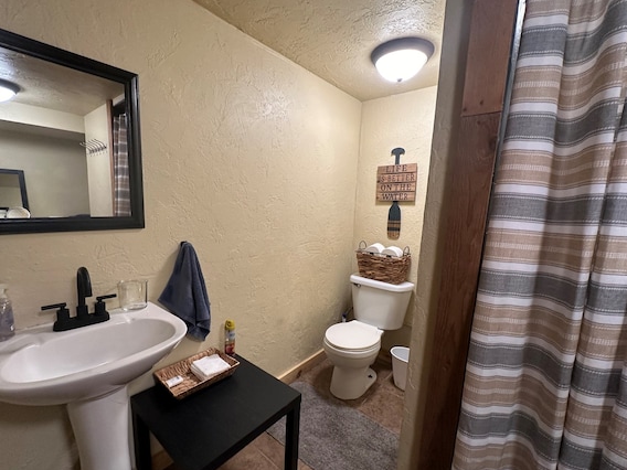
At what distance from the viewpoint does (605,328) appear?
595mm

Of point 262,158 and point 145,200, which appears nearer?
point 145,200

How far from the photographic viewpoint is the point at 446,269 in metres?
0.78

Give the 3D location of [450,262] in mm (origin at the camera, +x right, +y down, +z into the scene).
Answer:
(380, 78, 776)

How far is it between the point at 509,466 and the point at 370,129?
85.3 inches

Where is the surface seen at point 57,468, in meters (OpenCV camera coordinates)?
(-0.99, 0.90, 0.96)

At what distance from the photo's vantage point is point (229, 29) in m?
1.37

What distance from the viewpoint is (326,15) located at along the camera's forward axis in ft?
4.34

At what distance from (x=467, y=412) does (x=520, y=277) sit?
0.38 meters

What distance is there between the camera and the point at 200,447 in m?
0.90

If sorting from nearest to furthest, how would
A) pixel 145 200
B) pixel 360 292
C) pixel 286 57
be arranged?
pixel 145 200 → pixel 286 57 → pixel 360 292

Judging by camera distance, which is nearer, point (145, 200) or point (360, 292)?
point (145, 200)

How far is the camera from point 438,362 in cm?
81

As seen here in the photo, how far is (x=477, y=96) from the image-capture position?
28.8 inches

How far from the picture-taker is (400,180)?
2.15 metres

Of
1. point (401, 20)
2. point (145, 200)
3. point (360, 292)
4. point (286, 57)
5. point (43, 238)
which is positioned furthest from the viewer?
point (360, 292)

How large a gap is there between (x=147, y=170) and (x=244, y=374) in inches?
41.4

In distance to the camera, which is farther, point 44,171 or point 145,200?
point 145,200

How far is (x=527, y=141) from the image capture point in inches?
26.7

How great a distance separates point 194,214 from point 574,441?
148 cm

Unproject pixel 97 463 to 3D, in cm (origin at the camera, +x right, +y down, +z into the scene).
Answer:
(-78, 82, 90)

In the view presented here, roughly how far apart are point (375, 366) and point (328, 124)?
195 centimetres

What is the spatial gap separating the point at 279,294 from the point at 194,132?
109 centimetres
